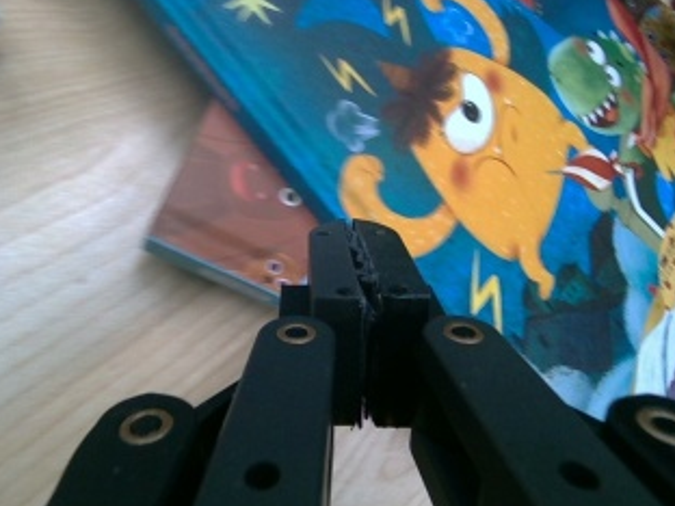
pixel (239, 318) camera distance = 139 mm
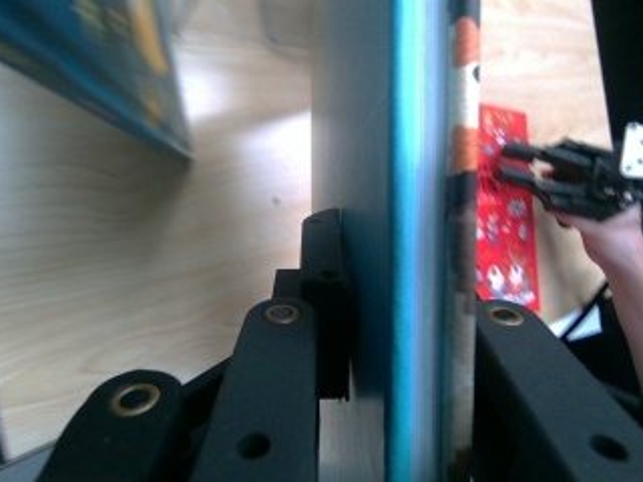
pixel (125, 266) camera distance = 296 mm
